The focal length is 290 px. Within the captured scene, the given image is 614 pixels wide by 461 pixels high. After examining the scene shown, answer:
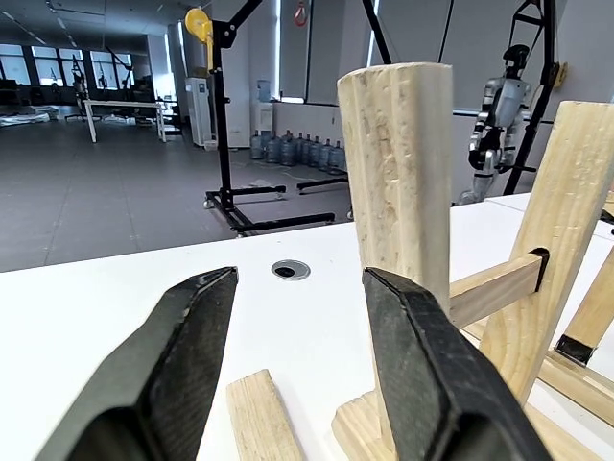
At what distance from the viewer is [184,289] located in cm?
7.6

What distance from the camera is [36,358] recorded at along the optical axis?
0.263 m

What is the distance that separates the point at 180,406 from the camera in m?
0.062

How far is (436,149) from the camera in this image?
95mm

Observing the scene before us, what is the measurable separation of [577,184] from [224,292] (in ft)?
0.697

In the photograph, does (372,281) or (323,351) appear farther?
(323,351)

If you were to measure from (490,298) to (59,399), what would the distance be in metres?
0.323

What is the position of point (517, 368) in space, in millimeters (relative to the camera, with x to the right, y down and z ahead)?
(162, 90, 225)

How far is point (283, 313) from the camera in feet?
1.112

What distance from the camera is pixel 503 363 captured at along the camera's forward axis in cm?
23.2

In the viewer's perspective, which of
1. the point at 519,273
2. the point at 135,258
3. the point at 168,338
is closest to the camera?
the point at 168,338

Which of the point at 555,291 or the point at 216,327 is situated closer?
the point at 216,327

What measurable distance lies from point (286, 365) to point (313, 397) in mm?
40

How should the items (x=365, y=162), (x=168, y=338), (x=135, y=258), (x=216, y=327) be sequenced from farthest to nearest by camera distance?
(x=135, y=258) → (x=365, y=162) → (x=216, y=327) → (x=168, y=338)

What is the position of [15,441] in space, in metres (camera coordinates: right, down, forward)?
(-0.208, 0.135, 0.199)

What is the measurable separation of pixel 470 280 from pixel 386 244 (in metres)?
0.076

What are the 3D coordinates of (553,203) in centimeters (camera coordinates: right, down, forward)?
(15.6, -3.1, 18.5)

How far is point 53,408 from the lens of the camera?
22.4cm

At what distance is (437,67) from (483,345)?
22.9cm

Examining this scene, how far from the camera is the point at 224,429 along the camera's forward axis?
21.8 centimetres

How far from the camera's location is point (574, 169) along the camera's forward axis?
17.4 cm

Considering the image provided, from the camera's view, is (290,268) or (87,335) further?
(290,268)

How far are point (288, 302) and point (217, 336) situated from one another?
0.913 feet
